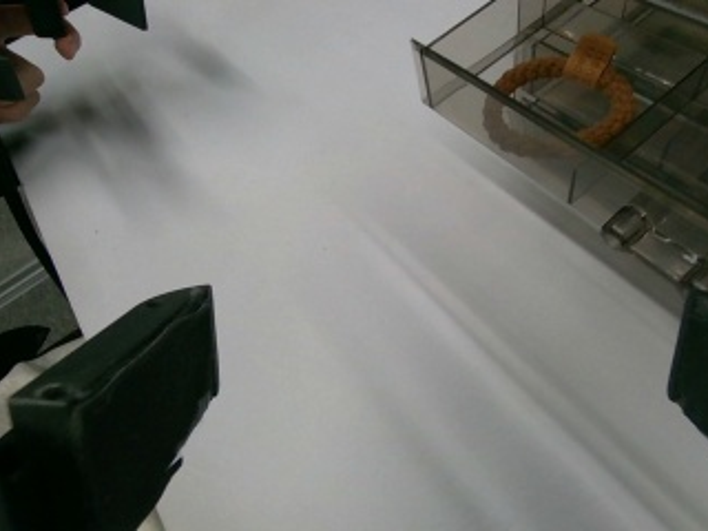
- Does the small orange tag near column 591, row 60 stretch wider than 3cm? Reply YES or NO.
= NO
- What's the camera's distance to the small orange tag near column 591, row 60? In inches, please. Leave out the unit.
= 7.1
